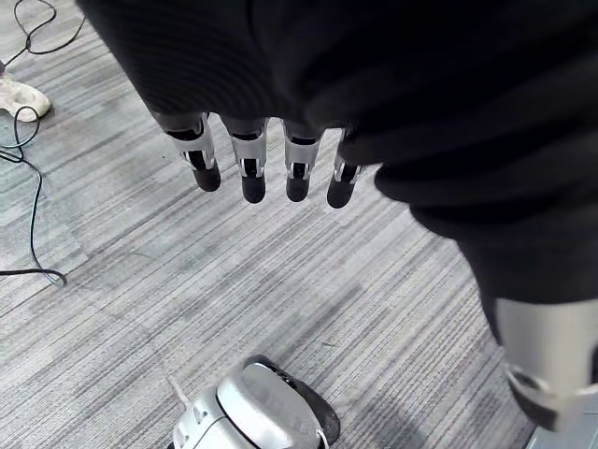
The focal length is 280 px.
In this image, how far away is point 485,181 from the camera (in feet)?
0.244

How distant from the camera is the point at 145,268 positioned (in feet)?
1.910

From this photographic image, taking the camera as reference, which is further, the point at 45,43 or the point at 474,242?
the point at 45,43

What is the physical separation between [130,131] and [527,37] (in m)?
0.895

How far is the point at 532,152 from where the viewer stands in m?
0.068

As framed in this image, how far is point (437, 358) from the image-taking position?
1.641ft

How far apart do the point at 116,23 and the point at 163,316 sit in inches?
22.26

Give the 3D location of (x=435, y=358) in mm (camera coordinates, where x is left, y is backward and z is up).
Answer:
(-227, -500, -224)

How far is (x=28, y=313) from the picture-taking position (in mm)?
536

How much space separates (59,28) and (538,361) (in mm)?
1515

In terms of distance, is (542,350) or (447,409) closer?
(542,350)

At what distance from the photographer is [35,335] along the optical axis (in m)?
0.519

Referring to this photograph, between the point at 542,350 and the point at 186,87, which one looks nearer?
the point at 186,87

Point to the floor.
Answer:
(281, 281)

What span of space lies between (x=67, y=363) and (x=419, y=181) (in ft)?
2.201

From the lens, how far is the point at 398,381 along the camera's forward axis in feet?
1.587

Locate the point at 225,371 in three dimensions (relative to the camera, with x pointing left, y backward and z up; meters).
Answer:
(0.143, -0.493, -0.243)

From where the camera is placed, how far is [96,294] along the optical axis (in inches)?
21.94
